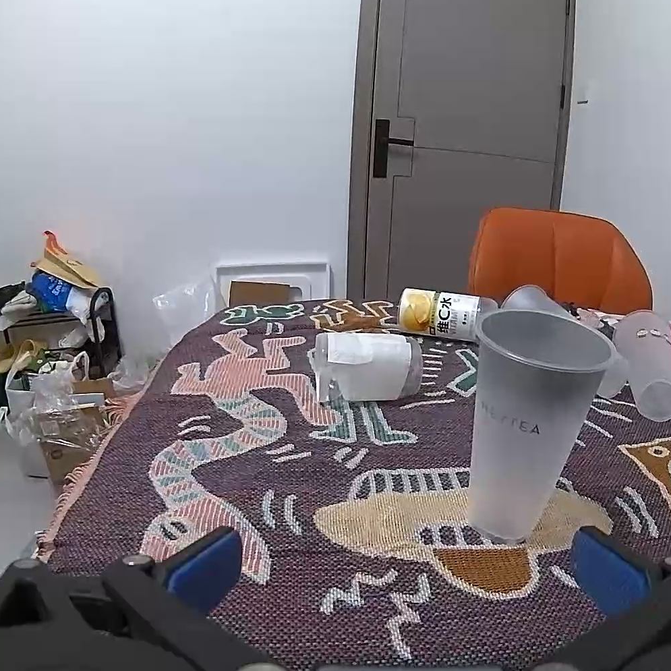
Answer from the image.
**From the middle of the image, which direction, left or right, should a sideways sweep go so that it meets the frosted translucent cup on its way to the border? Return JSON.**
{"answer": "right"}

**Imagine walking toward the camera from a point far beyond both objects along its line of sight. Which would you reach second, the white jar or the frosted translucent cup? Return JSON.**
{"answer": "the frosted translucent cup"}

**Which way, right or left in the image, would the white jar be shoved if the frosted translucent cup were pushed straight into it? Return JSON.**
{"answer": "left"}

